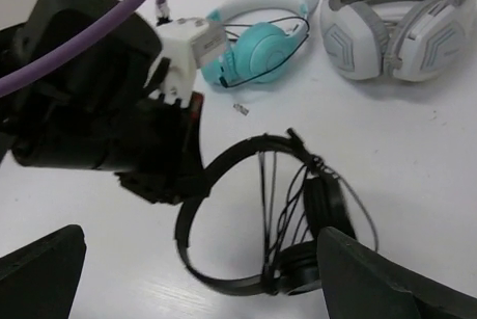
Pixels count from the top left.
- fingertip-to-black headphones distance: 19.4 cm.
